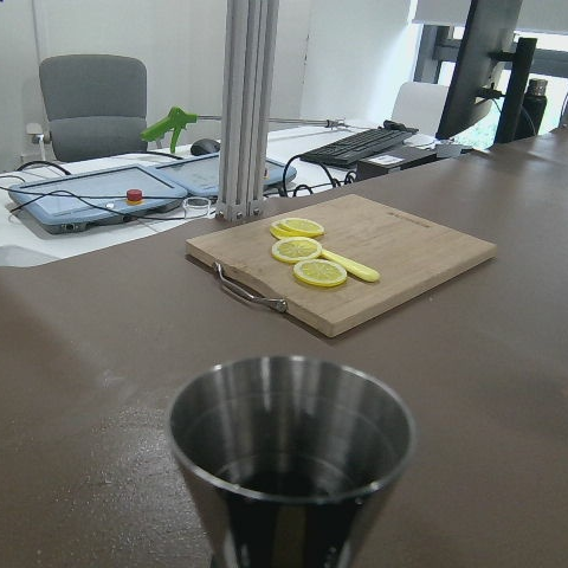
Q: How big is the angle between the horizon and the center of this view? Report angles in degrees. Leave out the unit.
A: 28
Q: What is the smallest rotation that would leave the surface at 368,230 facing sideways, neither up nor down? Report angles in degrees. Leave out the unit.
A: 90
